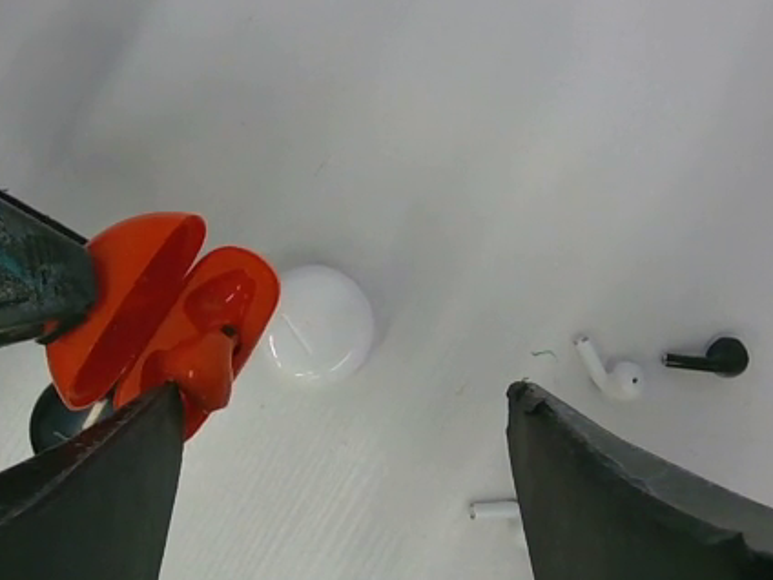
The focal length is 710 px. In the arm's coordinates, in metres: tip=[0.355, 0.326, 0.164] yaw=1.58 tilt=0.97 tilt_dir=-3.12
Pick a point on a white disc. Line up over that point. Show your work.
White disc: pixel (319, 340)
Spot straight below the gripper: (354, 385)
Error right in the picture: about -0.013 m
Error up in the picture: about 0.018 m
Picture right, in the arm's axes = (cos(yaw), sin(yaw)) = (cos(1.58), sin(1.58)) = (-0.009, 1.000)
Picture up, in the arm's axes = (-sin(yaw), cos(yaw)) = (-1.000, -0.009)
Move = error right * picture right + error up * picture up = -0.013 * (-0.009, 1.000) + 0.018 * (-1.000, -0.009) = (-0.018, -0.013) m
Target = tip + move = (0.355, 0.326) + (-0.018, -0.013) = (0.337, 0.313) m
Distance to move = sqrt((-0.018)^2 + (-0.013)^2) = 0.022 m
Already lined up (within 0.02 m)? 0.022 >= 0.02, so no
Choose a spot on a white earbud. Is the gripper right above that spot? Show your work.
White earbud: pixel (622, 385)
Spot straight below the gripper: (354, 385)
Error right in the picture: about 0.109 m
Error up in the picture: about 0.000 m
Picture right, in the arm's axes = (cos(yaw), sin(yaw)) = (cos(1.58), sin(1.58)) = (-0.009, 1.000)
Picture up, in the arm's axes = (-sin(yaw), cos(yaw)) = (-1.000, -0.009)
Move = error right * picture right + error up * picture up = 0.109 * (-0.009, 1.000) + 0.000 * (-1.000, -0.009) = (-0.001, 0.109) m
Target = tip + move = (0.355, 0.326) + (-0.001, 0.109) = (0.354, 0.435) m
Distance to move = sqrt((-0.001)^2 + 0.109^2) = 0.109 m
Lined up (within 0.02 m)? 0.109 >= 0.02, so no
